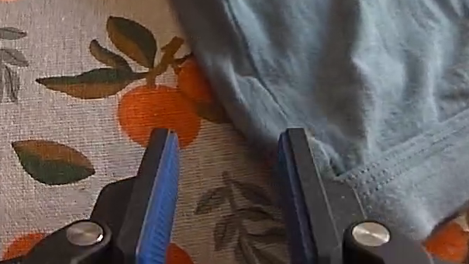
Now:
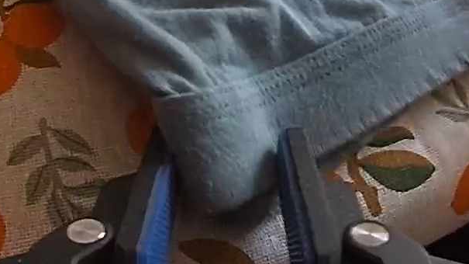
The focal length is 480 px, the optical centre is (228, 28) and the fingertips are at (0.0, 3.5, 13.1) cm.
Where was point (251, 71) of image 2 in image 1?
[384, 144]
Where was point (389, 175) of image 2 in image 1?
out of view
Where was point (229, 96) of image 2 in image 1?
[371, 168]
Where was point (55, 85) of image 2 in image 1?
[234, 141]
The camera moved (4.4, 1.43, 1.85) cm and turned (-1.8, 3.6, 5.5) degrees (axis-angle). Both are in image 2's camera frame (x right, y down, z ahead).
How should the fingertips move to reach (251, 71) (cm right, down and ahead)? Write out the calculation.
In image 1: (384, 144)
Lens distortion: too large to triangulate
Depth ≈ 14.2 cm
Right of the camera = (x - centre x) × depth / focal length = (251 - 228) × 14.2 / 480 = 0.7 cm
Down from the camera = (y - centre y) × depth / focal length = (71 - 28) × 14.2 / 480 = 1.3 cm
Offset = (right, down, depth) - fingertips = (0.7, 1.3, 14.2) - (0.0, 3.5, 13.1) = (0.7, -2.2, 1.1) cm
Between the fingers? no
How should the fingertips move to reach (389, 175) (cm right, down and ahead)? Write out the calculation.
In image 1: out of view, so can't triangulate
Depth ≈ 12.9 cm
Right of the camera ≈ 4.7 cm
Down from the camera ≈ 4.3 cm
Offset = (right, down, depth) - fingertips = (4.7, 4.3, 12.9) - (0.0, 3.5, 13.1) = (4.7, 0.8, -0.2) cm
Between the fingers? maybe
